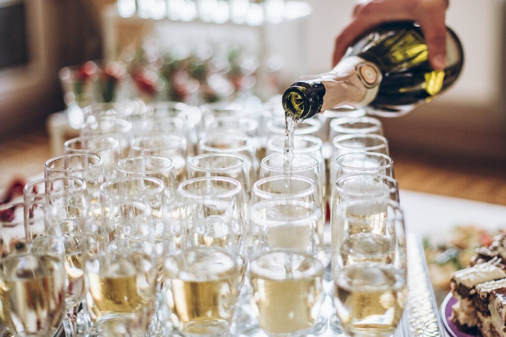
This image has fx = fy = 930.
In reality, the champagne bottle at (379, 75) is 0.099 m wide.
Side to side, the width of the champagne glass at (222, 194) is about 0.044 m.
